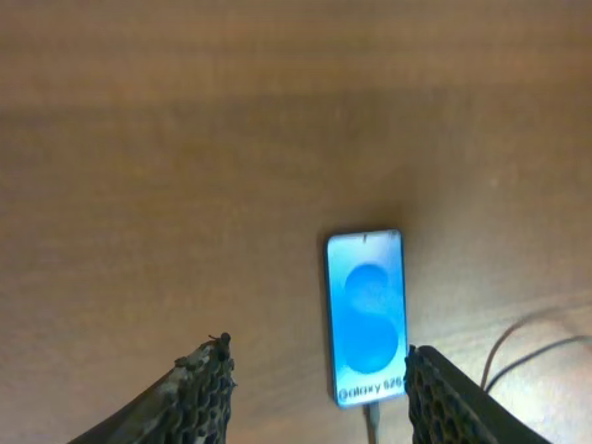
In camera coordinates, pixel column 38, row 36 has a depth of 29.8 cm.
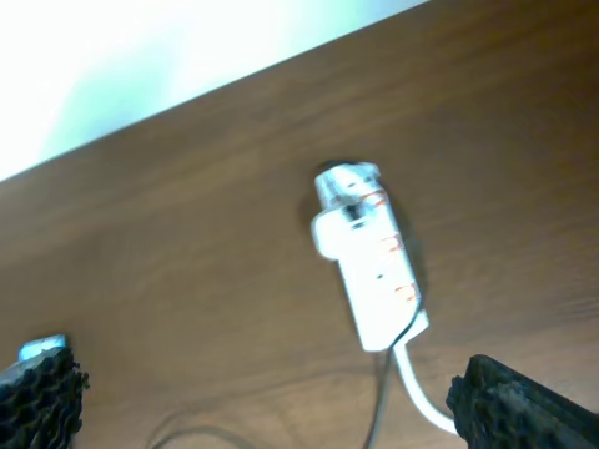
In camera coordinates, pixel column 248, row 44 has a depth of 51.7 cm.
